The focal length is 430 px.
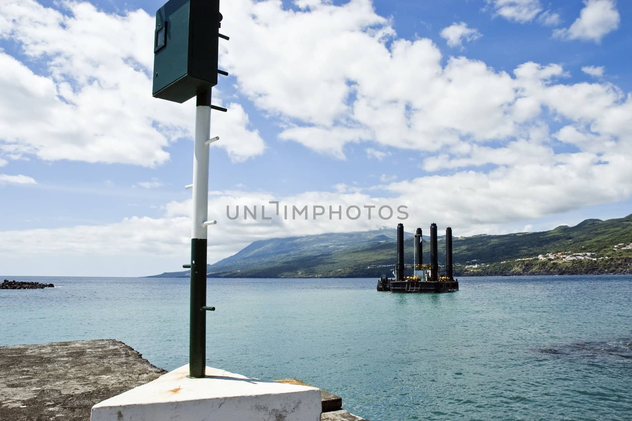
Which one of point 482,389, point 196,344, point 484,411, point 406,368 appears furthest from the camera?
point 406,368

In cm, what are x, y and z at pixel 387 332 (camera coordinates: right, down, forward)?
(521, 882, 3147)

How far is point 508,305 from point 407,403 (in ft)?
150

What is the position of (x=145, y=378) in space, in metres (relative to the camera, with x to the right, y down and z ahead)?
(-3.05, 3.00, 7.77)

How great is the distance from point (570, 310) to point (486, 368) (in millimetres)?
34406

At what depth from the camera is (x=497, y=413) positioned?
1253 cm

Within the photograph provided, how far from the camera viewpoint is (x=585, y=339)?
26031 millimetres

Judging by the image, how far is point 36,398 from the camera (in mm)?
6188

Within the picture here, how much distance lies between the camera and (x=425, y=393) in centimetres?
1458

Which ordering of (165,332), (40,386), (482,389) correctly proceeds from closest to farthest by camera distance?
(40,386), (482,389), (165,332)

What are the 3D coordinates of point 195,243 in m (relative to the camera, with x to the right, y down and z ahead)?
(-1.18, 0.32, 4.25)

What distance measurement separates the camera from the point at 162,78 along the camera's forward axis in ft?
14.8

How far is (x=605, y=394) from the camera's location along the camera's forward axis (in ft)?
46.6

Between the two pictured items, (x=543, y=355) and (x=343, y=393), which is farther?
(x=543, y=355)

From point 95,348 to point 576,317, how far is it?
39.9 metres

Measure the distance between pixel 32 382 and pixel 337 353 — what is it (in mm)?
17197

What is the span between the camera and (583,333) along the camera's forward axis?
93.5 feet

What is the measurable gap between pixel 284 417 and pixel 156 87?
3.50 meters

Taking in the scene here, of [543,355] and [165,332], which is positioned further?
[165,332]

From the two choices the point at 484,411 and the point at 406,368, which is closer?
the point at 484,411

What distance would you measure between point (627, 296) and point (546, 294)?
12507mm

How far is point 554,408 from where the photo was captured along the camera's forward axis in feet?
42.3

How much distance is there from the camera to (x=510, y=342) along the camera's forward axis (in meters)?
25.1
